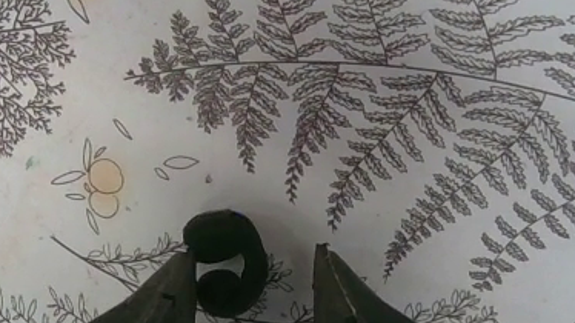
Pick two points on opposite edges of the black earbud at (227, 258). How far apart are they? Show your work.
Real size ≈ 2.8 cm
Edge pixels: (216, 211), (241, 313)
Size in pixels = √((241 − 216)² + (313 − 211)²) = 105 px
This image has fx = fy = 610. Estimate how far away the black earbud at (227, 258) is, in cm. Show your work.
Distance = focal length × real size / size in pixels = 610 × 2.8 / 105 = 16.3 cm
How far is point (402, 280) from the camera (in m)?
0.15
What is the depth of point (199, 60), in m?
0.15
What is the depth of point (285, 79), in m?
0.15
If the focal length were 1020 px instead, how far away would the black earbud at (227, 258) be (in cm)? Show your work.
Distance = focal length × real size / size in pixels = 1020 × 2.8 / 105 = 27.2 cm
